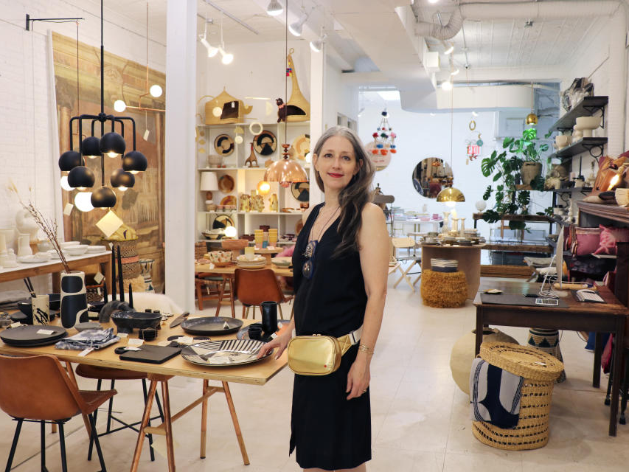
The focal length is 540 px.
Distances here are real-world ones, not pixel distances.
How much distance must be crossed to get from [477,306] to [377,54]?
16.6 ft

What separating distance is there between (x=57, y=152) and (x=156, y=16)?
261cm

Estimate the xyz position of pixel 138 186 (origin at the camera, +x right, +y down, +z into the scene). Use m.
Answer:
(-2.64, -0.75, 8.23)

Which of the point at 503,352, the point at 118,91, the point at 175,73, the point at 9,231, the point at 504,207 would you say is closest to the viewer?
the point at 503,352

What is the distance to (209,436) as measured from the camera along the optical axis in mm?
3553

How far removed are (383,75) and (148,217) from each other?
4820 mm

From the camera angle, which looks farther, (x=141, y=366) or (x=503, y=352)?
(x=503, y=352)

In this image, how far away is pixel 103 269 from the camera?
707 centimetres

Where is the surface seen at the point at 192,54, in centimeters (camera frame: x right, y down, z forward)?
(-98, -146, 440)

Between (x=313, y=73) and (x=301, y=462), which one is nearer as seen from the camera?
(x=301, y=462)

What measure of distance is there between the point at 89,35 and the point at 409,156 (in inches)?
403

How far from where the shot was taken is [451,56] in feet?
31.3

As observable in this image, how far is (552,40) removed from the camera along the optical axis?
353 inches

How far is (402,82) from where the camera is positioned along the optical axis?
9927 millimetres

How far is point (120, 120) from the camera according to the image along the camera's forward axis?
391 cm

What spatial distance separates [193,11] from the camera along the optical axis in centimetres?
437

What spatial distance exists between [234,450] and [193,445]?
276mm

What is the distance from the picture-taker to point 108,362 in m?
2.49

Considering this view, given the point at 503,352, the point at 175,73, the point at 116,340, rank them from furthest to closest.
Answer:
the point at 175,73, the point at 503,352, the point at 116,340

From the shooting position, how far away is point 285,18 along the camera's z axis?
25.2 ft

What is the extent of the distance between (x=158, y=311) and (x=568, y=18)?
6.97 meters

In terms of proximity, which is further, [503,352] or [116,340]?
[503,352]

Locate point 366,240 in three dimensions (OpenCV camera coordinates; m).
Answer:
(0.19, 0.02, 2.01)
